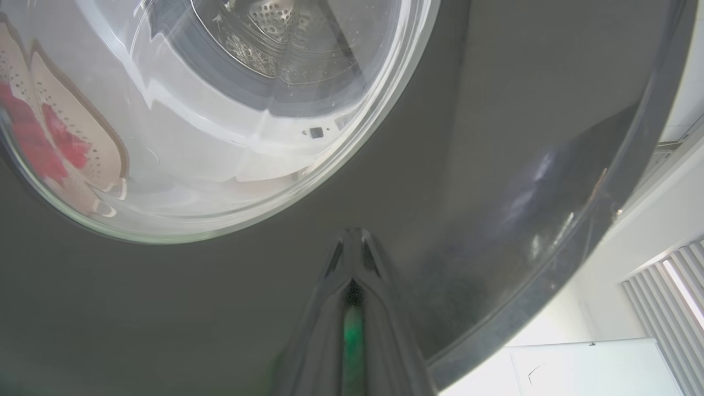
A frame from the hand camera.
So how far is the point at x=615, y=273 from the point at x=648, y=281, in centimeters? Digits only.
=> 20.7
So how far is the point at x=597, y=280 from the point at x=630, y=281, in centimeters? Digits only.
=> 22.5
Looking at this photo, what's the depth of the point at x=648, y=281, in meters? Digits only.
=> 1.676
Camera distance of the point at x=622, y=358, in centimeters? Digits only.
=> 112.6
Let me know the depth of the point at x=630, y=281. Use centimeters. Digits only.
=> 178.6
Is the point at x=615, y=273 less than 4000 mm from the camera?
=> Yep
